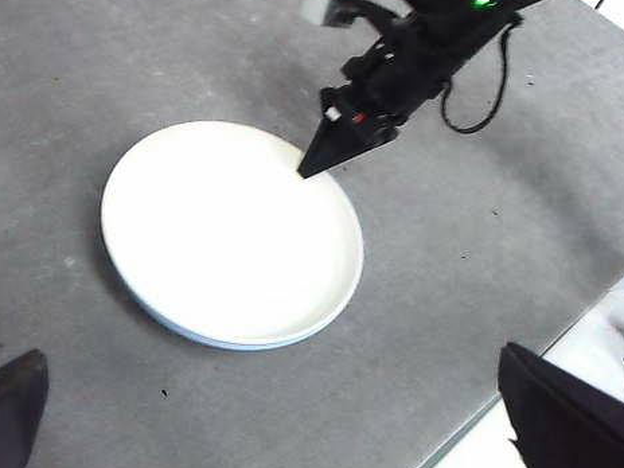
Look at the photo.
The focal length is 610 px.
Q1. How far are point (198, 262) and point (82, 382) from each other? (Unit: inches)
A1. Around 4.9 in

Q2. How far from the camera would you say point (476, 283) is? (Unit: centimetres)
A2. Around 58.9 cm

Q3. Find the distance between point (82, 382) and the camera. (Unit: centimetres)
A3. Around 43.4 cm

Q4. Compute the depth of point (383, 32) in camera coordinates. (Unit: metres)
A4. Around 0.474 m

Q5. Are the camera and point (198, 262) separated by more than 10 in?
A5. Yes

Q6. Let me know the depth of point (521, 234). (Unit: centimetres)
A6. Around 64.4 cm

